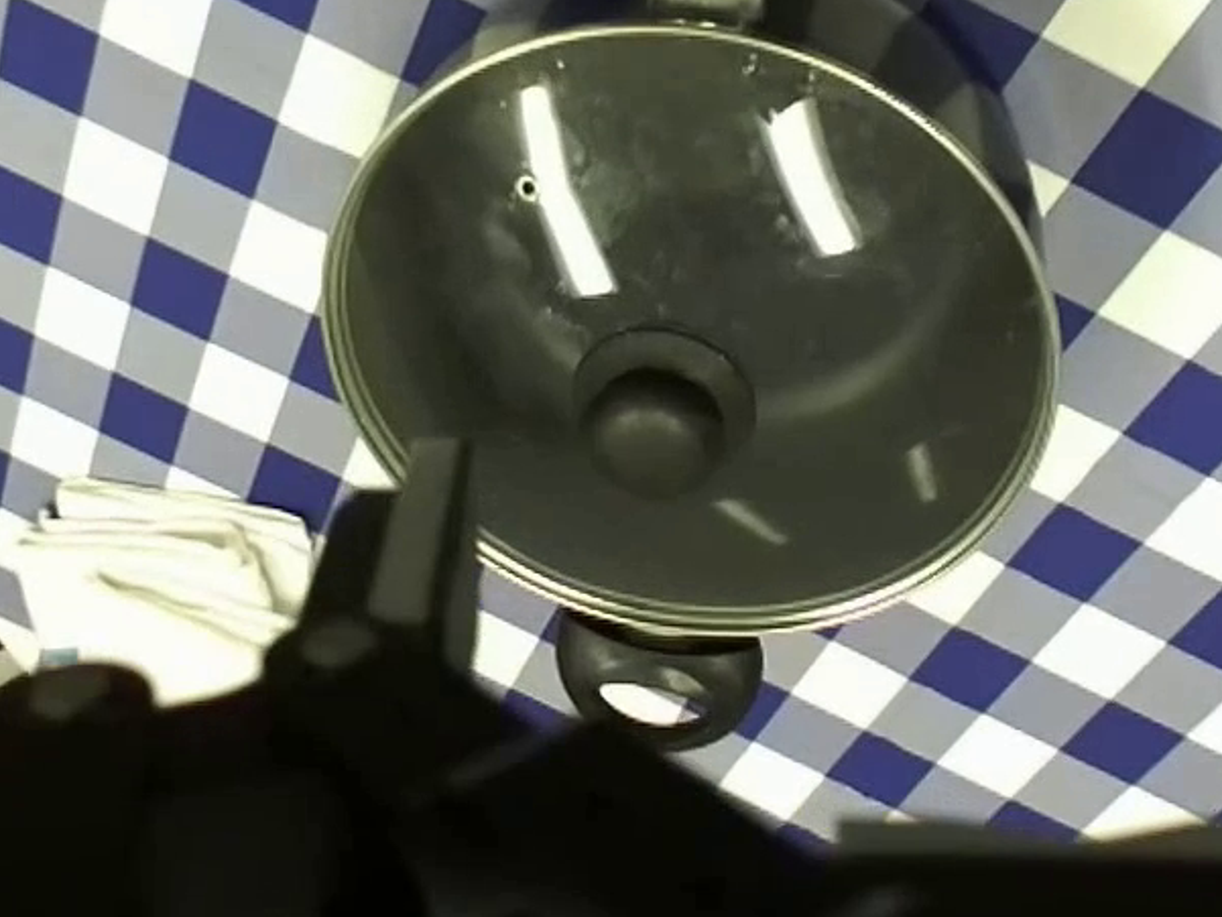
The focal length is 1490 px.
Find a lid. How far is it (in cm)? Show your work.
Location: (684, 269)
Opposite edges: (428, 89), (955, 558)
Apparent span = √((955 − 428)² + (558 − 89)²) = 705 px
Physical span ≈ 24.2 cm
Depth = focal length × physical span ÷ apparent span = 1490 × 24.2 ÷ 705 = 51.1 cm
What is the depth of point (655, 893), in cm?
8.4
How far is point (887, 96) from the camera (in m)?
0.424
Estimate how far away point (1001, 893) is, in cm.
9.2
